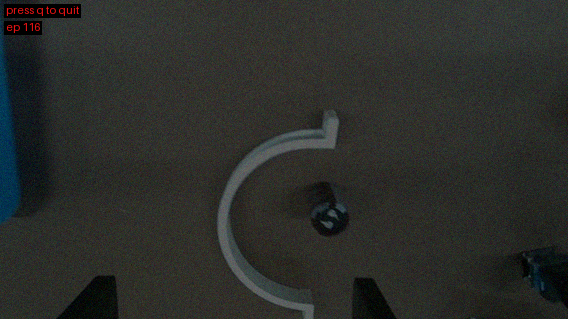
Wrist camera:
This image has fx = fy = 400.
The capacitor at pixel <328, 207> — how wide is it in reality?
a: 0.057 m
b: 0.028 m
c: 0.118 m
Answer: b
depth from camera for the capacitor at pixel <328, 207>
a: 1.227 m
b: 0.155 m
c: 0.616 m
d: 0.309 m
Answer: d
